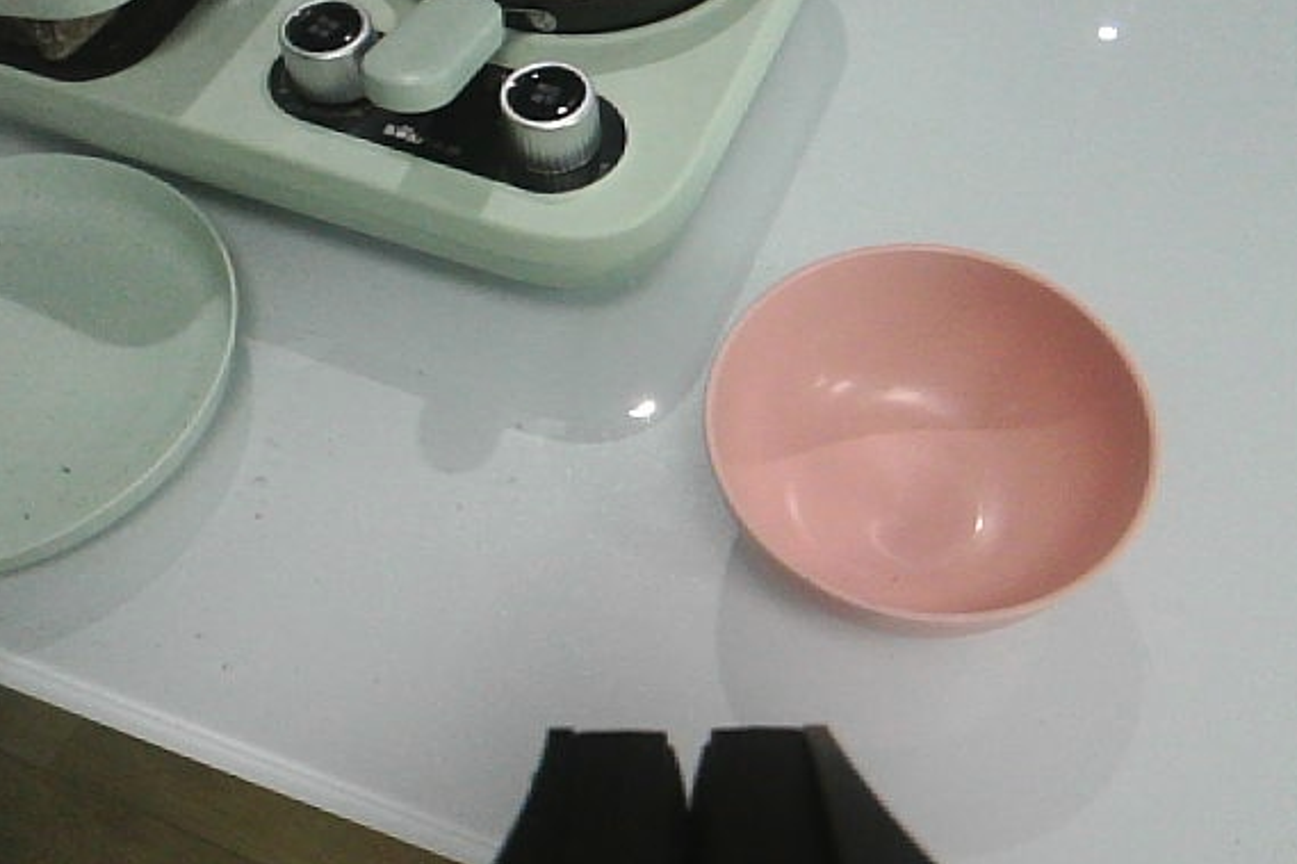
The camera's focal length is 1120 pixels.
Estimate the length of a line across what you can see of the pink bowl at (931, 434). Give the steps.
Physical size ~ 13.1 cm
Opposite edges: (712, 372), (1148, 497)
Size in pixels = sqrt((1148 - 712)**2 + (497 - 372)**2) = 454 px
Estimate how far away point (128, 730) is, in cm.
35.7
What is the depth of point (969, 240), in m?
0.45
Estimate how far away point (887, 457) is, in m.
0.39
